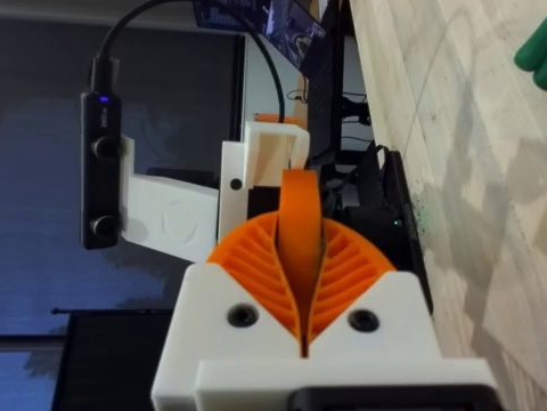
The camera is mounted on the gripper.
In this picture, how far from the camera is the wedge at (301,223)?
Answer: 0.15m
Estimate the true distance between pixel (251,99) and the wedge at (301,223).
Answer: 2.04m
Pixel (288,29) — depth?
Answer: 0.90m
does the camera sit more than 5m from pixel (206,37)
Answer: No
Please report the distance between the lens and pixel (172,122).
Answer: 2.04m
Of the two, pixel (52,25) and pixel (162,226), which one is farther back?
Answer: Pixel (52,25)
